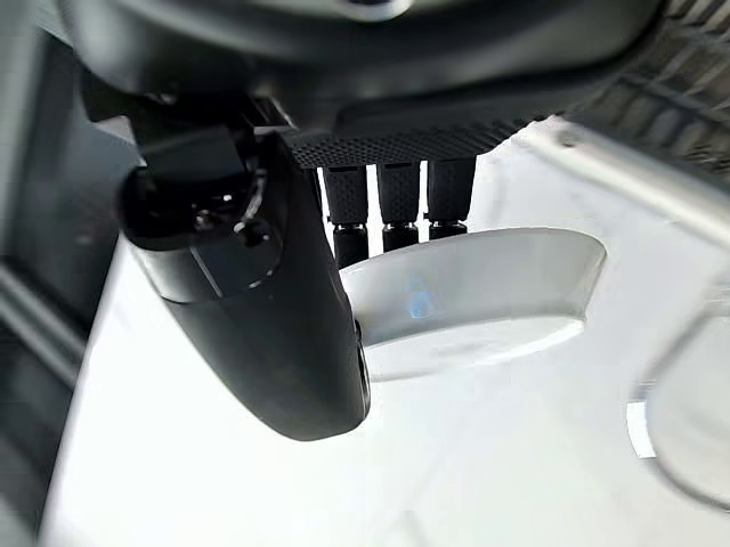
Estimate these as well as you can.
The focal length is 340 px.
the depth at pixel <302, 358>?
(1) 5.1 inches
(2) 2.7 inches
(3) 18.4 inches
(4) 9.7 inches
(2)
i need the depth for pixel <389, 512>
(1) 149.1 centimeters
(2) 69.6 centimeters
(2)
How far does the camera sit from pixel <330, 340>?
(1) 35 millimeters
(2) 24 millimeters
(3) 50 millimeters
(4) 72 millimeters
(4)
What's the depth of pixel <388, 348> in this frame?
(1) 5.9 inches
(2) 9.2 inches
(1)
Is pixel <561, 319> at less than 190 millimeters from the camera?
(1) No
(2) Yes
(2)
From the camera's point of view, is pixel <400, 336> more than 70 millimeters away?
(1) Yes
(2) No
(1)
